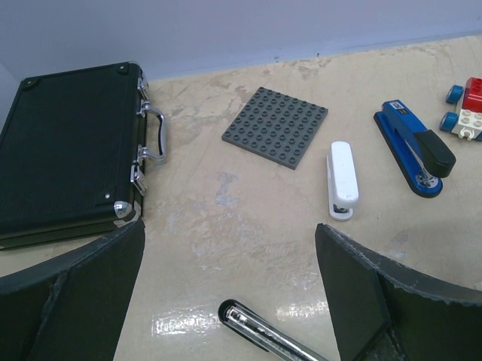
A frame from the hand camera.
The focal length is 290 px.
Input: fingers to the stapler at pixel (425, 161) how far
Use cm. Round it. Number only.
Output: 33
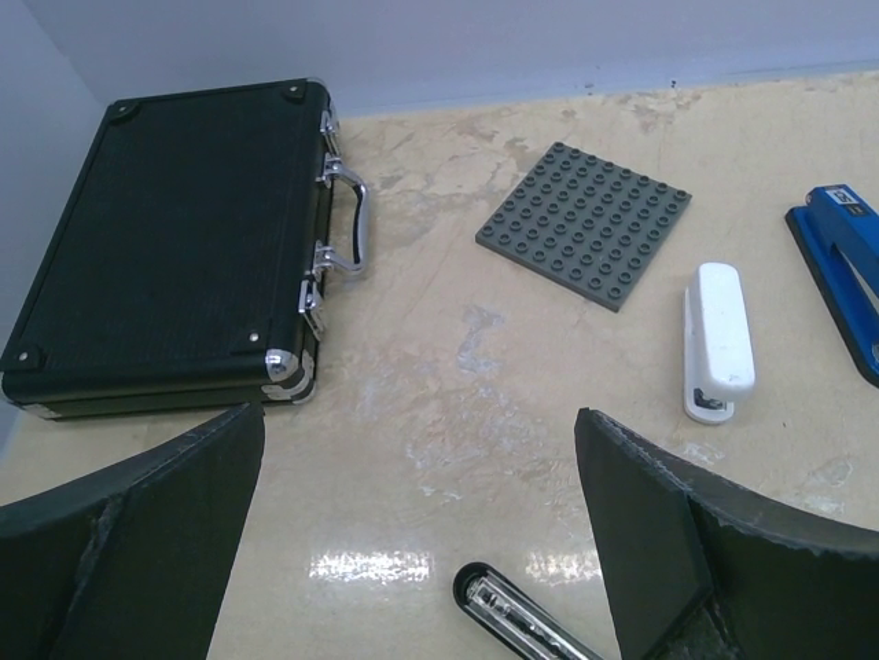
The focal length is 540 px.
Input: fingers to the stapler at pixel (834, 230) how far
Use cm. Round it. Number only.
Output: 37
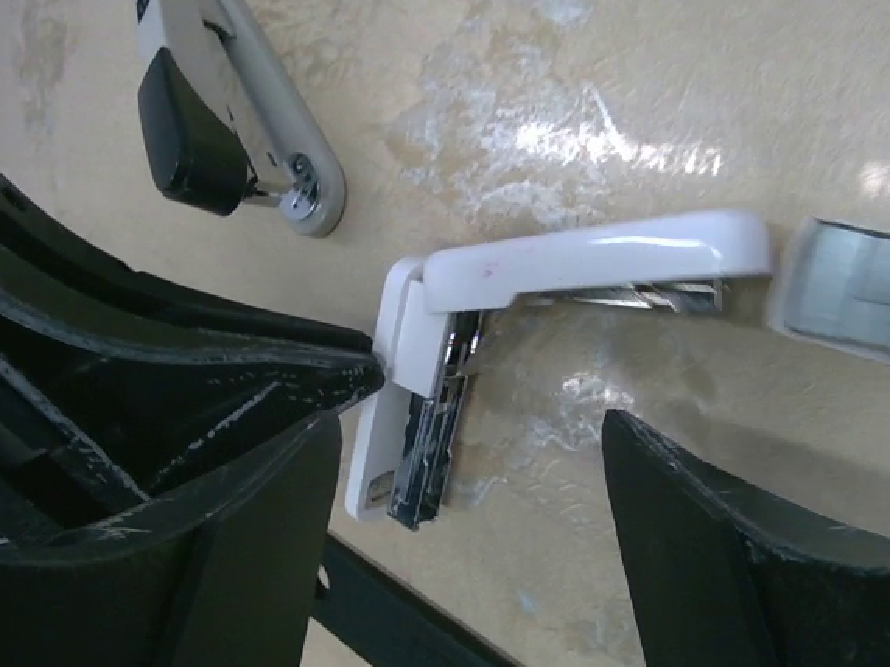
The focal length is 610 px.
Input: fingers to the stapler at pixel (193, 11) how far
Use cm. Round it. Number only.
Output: 23
